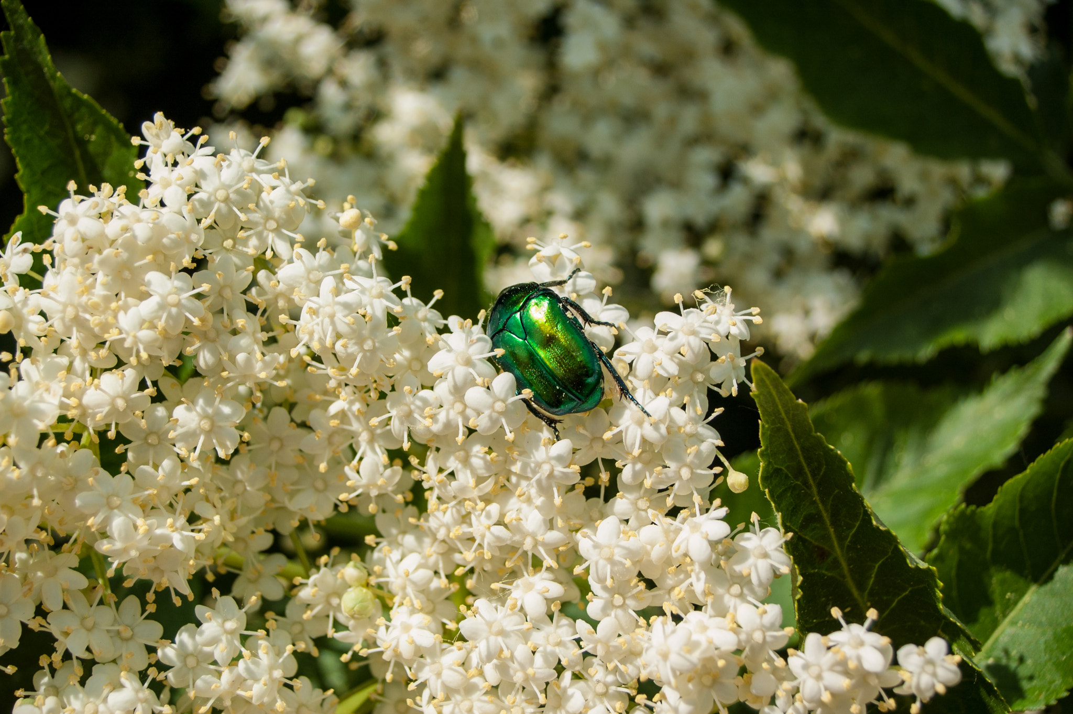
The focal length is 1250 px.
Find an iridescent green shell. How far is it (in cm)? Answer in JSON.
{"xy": [545, 349], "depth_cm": 14.3}
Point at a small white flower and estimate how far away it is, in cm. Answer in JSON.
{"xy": [928, 669], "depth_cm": 13.0}
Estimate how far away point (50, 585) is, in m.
0.14
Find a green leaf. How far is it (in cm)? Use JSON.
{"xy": [932, 438], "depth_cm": 19.7}
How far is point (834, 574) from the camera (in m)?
0.14
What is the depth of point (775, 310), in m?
0.23
